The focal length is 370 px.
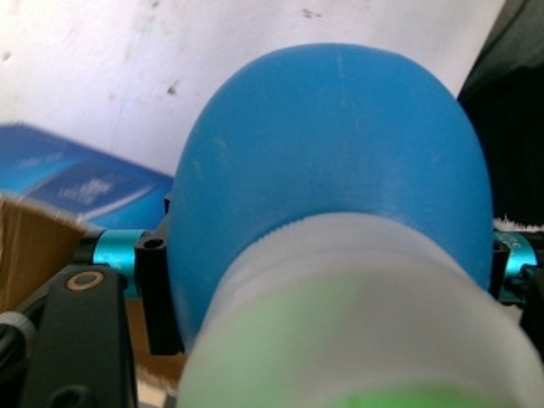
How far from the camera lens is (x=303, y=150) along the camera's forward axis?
83 mm

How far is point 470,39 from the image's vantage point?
343 mm

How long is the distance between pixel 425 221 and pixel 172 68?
32.4 cm

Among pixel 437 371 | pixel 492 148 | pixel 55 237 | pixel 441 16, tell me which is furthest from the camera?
pixel 492 148

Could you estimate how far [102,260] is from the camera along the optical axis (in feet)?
0.33

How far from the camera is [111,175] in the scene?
12.34 inches

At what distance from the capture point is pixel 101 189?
27.5 centimetres

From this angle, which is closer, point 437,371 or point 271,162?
point 437,371

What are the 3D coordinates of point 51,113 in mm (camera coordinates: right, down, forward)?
(-215, -89, 358)

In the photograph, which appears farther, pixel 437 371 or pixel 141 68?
pixel 141 68

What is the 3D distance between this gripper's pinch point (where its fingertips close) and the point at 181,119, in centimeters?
28.2

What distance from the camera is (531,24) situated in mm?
419

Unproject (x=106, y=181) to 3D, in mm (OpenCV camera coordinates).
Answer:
(-134, -19, 297)

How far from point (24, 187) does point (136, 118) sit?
15.6 centimetres

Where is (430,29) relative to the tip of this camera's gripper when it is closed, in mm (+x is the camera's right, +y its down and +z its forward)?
(138, -169, 227)

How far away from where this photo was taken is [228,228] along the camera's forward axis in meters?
0.09

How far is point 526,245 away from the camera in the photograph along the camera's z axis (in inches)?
4.06

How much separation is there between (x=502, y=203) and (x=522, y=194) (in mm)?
24

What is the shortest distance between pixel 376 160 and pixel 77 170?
0.904ft

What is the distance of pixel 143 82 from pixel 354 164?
0.32 metres

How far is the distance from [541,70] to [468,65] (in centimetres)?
14.8

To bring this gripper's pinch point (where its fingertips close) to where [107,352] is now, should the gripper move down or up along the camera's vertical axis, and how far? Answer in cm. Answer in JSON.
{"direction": "down", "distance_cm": 1.9}

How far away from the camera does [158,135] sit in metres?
0.37

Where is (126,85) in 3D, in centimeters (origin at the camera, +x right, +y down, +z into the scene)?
(-13.9, -11.3, 35.2)

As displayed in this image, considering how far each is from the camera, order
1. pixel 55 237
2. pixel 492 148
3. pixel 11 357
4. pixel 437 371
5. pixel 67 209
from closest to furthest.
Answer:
pixel 437 371, pixel 11 357, pixel 67 209, pixel 55 237, pixel 492 148

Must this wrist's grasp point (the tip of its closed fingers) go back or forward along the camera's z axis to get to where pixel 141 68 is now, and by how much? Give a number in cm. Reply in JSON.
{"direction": "forward", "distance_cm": 23.4}
